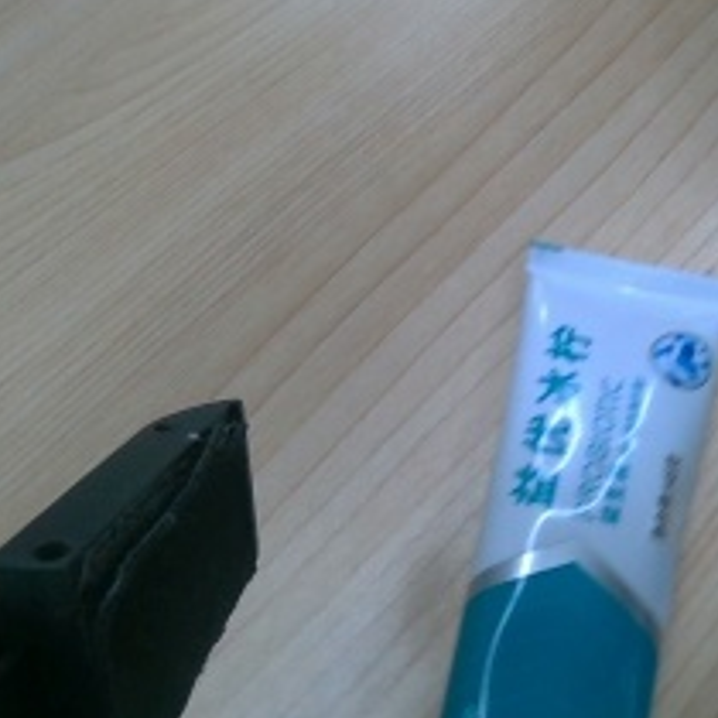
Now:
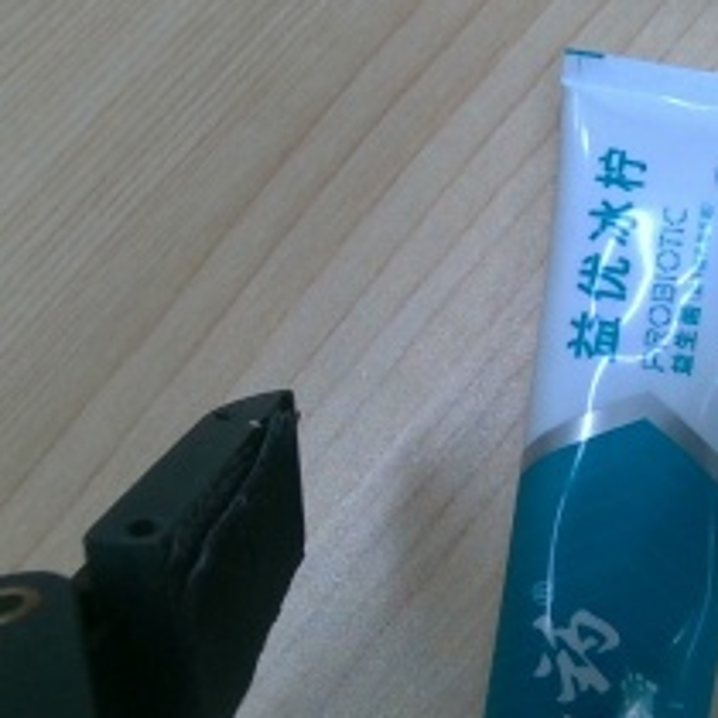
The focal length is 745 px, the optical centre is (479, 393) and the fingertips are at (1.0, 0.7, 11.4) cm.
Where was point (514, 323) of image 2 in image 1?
[474, 469]
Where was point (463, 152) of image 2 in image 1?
[441, 320]
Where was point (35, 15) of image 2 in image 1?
[101, 189]
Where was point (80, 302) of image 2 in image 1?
[99, 428]
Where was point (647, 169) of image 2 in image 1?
[592, 344]
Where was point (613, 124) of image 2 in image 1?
[567, 305]
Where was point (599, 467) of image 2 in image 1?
[534, 603]
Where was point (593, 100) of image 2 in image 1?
[551, 285]
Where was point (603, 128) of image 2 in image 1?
[558, 307]
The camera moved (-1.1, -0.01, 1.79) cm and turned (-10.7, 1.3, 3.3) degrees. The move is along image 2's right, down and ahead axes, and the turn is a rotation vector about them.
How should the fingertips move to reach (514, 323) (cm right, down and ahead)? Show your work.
Same point in image 1: (474, 469)
Lens distortion: small
Without the rotation = (474, 469) rotated by (10.7, -1.3, -3.3) degrees = (457, 330)
Disparity in x = 457 − 514 = -57 px
Pixels from centre = 457 − 479 = -22 px
Depth = (focal length × move right − pixels from centre × move ahead) ÷ disparity = (745 × (-1.1) − (-22) × 1.79) ÷ (-57) = (-819.5 − (-39.38)) ÷ (-57) = -780.12 ÷ (-57) = 13.7 cm
Right of the camera = (x − centre x) × depth ÷ focal length = (514 − 479) × 13.7 ÷ 745 = 0.6 cm
Down from the camera = (y − centre y) × depth ÷ focal length = (323 − 393) × 13.7 ÷ 745 = -1.3 cm
Offset = (right, down, depth) − fingertips = (0.6, -1.3, 13.7) − (1.0, 0.7, 11.4) = (-0.4, -2.0, 2.3) cm
If I closed now, would that point be between the fingertips? no
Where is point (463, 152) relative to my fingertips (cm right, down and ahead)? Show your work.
Same point in image 1: (441, 320)
Lens distortion: small
Without the rotation = (441, 320) rotated by (10.7, -1.3, -3.3) degrees = (414, 178)
Disparity in x = 414 − 463 = -49 px
Pixels from centre = 414 − 479 = -65 px
Depth = (focal length × move right − pixels from centre × move ahead) ÷ disparity = (745 × (-1.1) − (-65) × 1.79) ÷ (-49) = (-819.5 − (-116.35)) ÷ (-49) = -703.15 ÷ (-49) = 14.3 cm
Right of the camera = (x − centre x) × depth ÷ focal length = (463 − 479) × 14.3 ÷ 745 = -0.3 cm
Down from the camera = (y − centre y) × depth ÷ focal length = (152 − 393) × 14.3 ÷ 745 = -4.6 cm
Offset = (right, down, depth) − fingertips = (-0.3, -4.6, 14.3) − (1.0, 0.7, 11.4) = (-1.3, -5.3, 2.9) cm
If I closed now, would that point be between the fingertips? no
